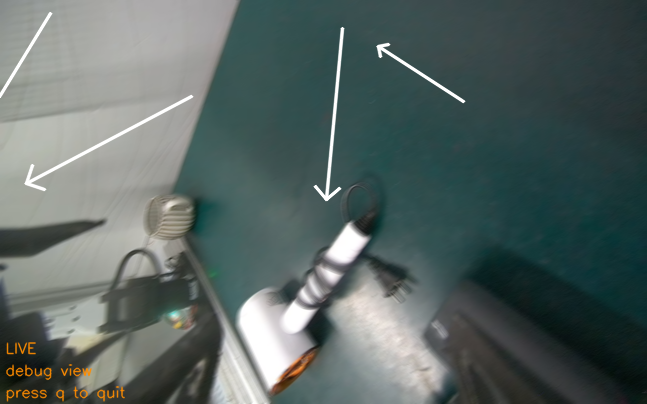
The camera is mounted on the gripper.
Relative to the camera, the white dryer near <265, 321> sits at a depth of 0.324 m.
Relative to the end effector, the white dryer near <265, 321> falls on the left.
